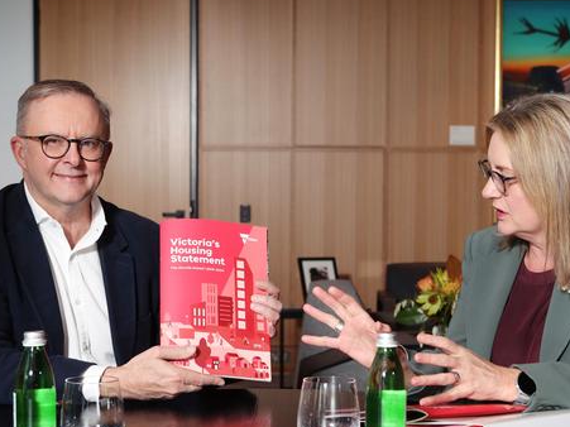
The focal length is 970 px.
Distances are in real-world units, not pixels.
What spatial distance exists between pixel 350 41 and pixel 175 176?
1600 millimetres

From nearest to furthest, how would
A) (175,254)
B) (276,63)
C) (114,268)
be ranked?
(175,254), (114,268), (276,63)

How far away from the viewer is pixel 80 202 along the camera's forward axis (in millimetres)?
2607

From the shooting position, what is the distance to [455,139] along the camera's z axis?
701cm

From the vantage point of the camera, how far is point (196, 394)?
2265mm

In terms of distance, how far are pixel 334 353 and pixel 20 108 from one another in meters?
1.55

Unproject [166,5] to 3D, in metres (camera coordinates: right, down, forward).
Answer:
(-0.85, -1.48, 6.94)

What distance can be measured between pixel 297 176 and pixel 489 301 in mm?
4579

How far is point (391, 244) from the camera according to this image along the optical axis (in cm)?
707

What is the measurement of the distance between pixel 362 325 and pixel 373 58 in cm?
499

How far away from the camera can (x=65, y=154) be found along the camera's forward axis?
2545 millimetres

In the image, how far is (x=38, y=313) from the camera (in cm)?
247

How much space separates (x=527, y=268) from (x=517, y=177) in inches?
12.8

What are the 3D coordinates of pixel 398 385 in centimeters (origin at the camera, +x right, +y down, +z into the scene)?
(18, 28, 157)

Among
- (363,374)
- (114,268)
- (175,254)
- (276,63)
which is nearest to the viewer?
(175,254)

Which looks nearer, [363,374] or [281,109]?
[363,374]

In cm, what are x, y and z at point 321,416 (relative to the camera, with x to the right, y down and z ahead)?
(6, 34, 160)

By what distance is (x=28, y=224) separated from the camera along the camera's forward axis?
2.56 meters

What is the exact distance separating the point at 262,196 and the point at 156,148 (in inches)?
33.1

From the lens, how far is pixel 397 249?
7071 mm

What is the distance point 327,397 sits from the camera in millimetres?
1595

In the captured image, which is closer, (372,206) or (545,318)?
(545,318)

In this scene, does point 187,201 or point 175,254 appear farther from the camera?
point 187,201
